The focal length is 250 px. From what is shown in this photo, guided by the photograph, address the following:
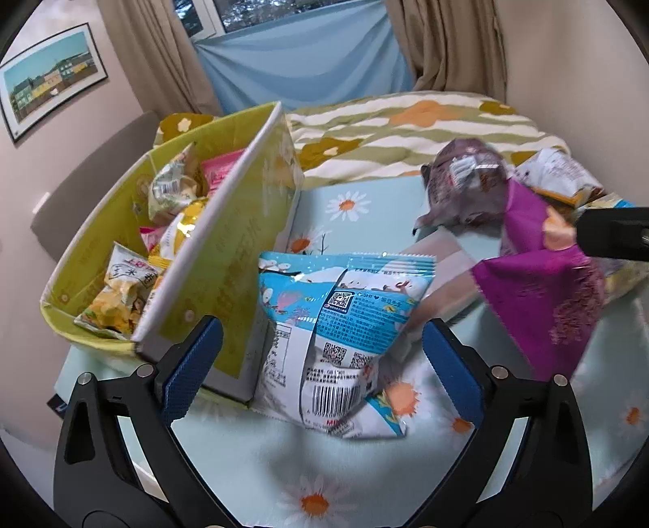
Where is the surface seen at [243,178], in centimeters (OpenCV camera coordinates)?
(-5.7, -5.1, 16.5)

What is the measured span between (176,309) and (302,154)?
0.808 metres

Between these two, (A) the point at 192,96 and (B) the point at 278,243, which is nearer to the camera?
(B) the point at 278,243

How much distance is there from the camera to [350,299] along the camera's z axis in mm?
121

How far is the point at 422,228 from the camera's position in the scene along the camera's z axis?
0.223m

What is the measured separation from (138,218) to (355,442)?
0.398 metres

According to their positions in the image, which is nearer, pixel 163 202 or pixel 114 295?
pixel 114 295

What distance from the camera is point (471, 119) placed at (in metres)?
0.689

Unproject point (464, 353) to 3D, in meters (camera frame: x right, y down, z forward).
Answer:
(0.051, 0.037, 0.074)

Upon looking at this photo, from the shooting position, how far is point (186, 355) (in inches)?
2.88

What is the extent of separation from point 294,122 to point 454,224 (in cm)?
99.2

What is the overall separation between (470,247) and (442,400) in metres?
0.132

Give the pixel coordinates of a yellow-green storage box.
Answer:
[227,260]

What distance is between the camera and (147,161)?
12.68 inches

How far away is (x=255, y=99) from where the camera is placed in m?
1.355

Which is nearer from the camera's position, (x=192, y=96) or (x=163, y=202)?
(x=163, y=202)

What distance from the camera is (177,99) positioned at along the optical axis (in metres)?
1.161

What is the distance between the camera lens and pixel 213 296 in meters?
0.133
